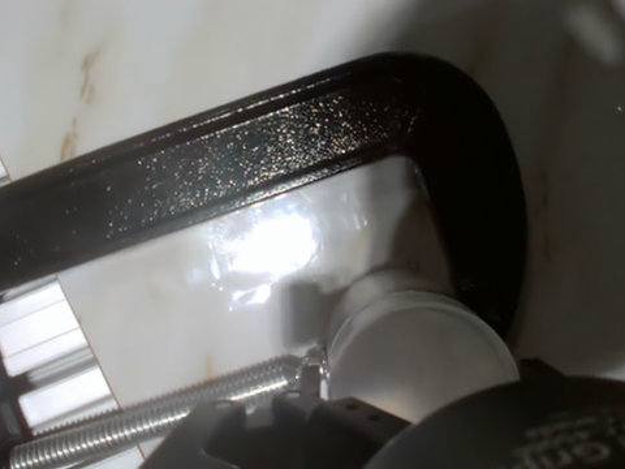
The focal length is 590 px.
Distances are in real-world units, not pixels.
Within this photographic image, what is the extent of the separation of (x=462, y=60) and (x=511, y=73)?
23mm

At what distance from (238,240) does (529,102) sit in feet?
0.49

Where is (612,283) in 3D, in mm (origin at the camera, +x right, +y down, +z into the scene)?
(140, 23, 274)

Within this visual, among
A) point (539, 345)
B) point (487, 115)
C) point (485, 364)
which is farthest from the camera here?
point (539, 345)

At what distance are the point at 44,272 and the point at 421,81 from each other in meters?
0.19

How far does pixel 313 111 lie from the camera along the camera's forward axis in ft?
0.85

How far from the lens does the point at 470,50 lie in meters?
0.27

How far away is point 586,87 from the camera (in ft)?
0.88

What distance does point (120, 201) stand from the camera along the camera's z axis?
266mm

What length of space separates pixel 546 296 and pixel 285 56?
16.5 cm

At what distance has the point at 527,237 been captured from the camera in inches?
10.79

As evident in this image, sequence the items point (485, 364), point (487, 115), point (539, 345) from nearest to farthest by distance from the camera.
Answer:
point (485, 364) < point (487, 115) < point (539, 345)

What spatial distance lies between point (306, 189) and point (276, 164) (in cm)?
2.2

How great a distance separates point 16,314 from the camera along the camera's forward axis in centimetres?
28.8

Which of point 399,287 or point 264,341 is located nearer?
point 399,287

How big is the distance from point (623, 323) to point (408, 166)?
12.5 cm

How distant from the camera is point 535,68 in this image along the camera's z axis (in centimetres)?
27.0

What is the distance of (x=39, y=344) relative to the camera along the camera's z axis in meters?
0.29

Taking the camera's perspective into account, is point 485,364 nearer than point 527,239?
Yes

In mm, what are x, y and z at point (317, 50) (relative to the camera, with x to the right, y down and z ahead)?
(2, -85, 273)

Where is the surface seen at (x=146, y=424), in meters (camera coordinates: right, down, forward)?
(-0.075, 0.086, 0.269)

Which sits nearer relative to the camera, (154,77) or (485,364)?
(485,364)

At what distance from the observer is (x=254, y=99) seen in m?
0.26
